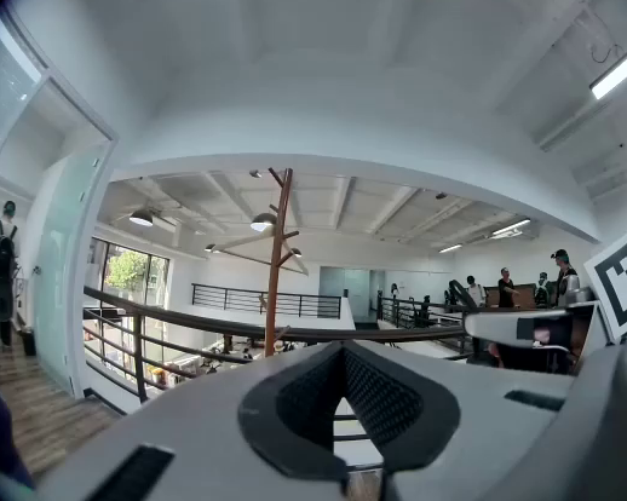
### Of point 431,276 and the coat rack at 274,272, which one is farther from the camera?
Point 431,276.

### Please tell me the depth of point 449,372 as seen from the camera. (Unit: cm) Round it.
6 cm.

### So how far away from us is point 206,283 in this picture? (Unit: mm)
The camera is 6781 mm from point 206,283.

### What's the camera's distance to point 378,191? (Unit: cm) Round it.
About 411 cm.

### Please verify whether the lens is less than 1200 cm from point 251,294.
Yes

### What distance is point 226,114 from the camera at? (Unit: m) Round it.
That's 1.42 m.

